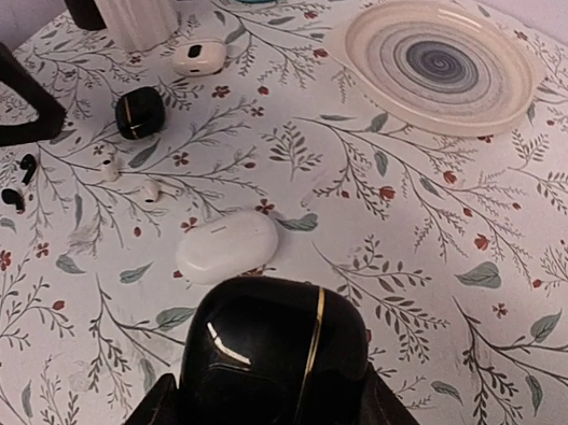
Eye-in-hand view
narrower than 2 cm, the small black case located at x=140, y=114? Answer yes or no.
no

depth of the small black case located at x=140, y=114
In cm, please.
29 cm

